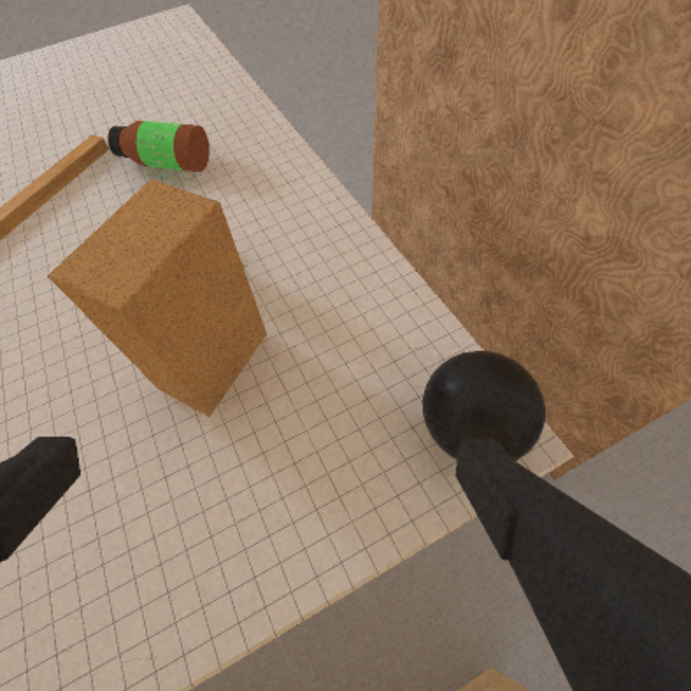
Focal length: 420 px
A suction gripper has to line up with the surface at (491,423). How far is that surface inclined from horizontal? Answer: 37°
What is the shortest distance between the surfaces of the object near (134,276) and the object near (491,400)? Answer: 12.5 cm
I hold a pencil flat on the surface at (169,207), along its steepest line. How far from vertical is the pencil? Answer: 90°
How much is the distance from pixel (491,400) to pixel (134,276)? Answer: 18.4 cm
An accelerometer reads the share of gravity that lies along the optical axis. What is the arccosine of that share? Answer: 30°
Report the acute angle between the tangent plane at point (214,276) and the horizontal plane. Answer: 90°
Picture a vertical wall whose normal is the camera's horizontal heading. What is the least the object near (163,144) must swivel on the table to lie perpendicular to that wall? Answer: 74°
